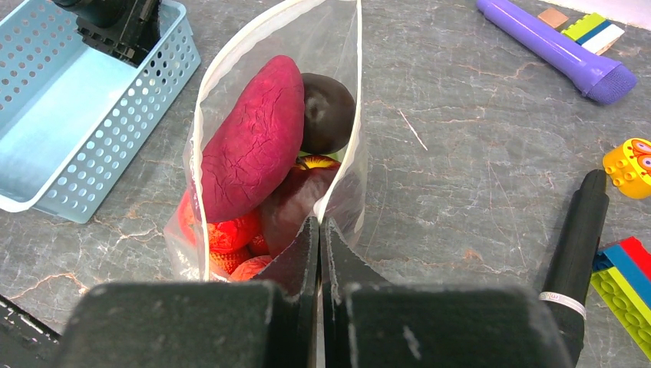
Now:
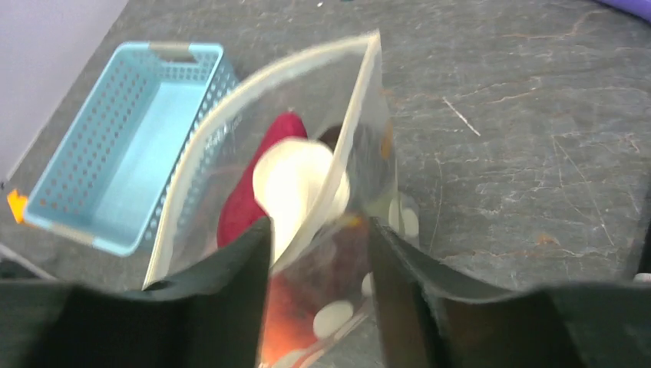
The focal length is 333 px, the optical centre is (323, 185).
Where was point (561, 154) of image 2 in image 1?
[493, 179]
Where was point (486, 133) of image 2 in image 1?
[433, 149]
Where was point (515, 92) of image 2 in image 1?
[462, 117]
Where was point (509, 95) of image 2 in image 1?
[457, 118]
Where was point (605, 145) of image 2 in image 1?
[529, 177]
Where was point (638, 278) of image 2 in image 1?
[542, 296]
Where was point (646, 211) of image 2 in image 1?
[553, 240]
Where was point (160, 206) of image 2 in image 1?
[75, 164]
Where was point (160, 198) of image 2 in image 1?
[76, 155]
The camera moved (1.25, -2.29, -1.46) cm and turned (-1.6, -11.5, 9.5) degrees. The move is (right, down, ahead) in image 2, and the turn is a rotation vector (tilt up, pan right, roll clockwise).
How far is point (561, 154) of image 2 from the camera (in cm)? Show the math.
Match in image 1: (493, 179)
Lens distortion: small
Without the rotation = (493, 179) rotated by (1.6, 11.5, -9.5) degrees = (584, 130)
Shift in y = 130 - 154 = -24 px
Pixels from centre = 130 - 185 = -55 px
Depth = (focal length × move down - pixels from centre × move ahead) / shift = (333 × (-2.29) - (-55) × (-1.46)) / (-24) = (-762.57 - 80.3) / (-24) = -842.87 / (-24) = 35.1 cm
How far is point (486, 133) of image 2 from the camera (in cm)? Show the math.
Match in image 1: (433, 149)
Lens distortion: small
Without the rotation = (433, 149) rotated by (1.6, 11.5, -9.5) degrees = (505, 111)
Shift in y = 111 - 133 = -22 px
Pixels from centre = 111 - 185 = -74 px
Depth = (focal length × move down - pixels from centre × move ahead) / shift = (333 × (-2.29) - (-74) × (-1.46)) / (-22) = (-762.57 - 108.04) / (-22) = -870.61 / (-22) = 39.6 cm
